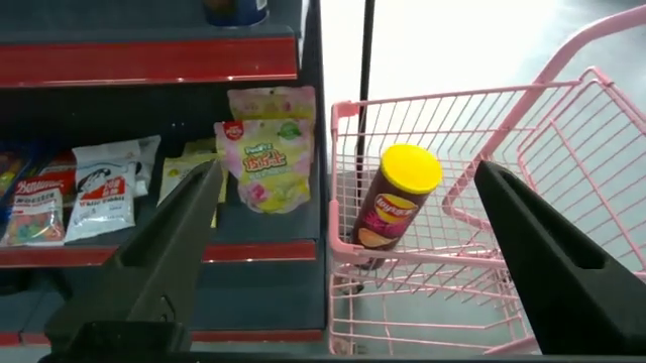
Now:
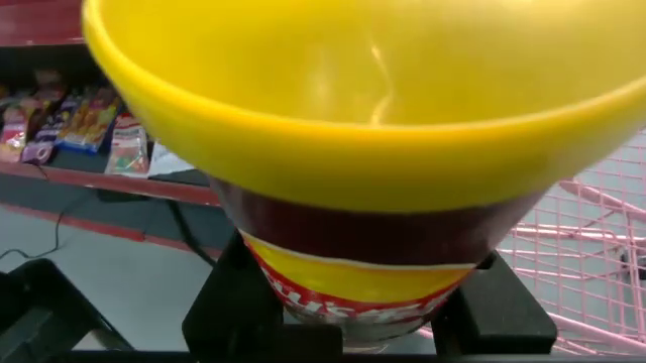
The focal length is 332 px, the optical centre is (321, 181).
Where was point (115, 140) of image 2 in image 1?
[17, 208]
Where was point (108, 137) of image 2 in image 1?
[4, 206]
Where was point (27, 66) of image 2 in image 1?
out of view
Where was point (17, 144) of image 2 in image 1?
out of view
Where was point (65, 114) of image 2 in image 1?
out of view
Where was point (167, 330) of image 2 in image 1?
out of view
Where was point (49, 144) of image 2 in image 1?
out of view
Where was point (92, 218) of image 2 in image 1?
out of view
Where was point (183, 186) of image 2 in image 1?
[112, 247]
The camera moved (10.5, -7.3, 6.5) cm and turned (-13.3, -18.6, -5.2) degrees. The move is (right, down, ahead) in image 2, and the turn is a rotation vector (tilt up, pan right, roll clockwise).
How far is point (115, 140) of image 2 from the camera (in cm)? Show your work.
In image 1: (17, 208)
Lens distortion: small
Without the rotation = (17, 208) rotated by (13.3, 18.6, 5.2) degrees = (173, 114)
Disparity in x = 173 - 115 = 58 px
Pixels from centre = 173 - 321 = -148 px
Depth = (focal length * move right - pixels from centre * move ahead) / disparity = (332 * 10.5 - (-148) * 6.5) / 58 = (3486 - (-962)) / 58 = 4448 / 58 = 76.7 cm
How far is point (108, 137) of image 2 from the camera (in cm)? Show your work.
In image 1: (4, 206)
Lens distortion: small
Without the rotation = (4, 206) rotated by (13.3, 18.6, 5.2) degrees = (165, 111)
Disparity in x = 165 - 108 = 57 px
Pixels from centre = 165 - 321 = -156 px
Depth = (focal length * move right - pixels from centre * move ahead) / disparity = (332 * 10.5 - (-156) * 6.5) / 57 = (3486 - (-1014)) / 57 = 4500 / 57 = 78.9 cm
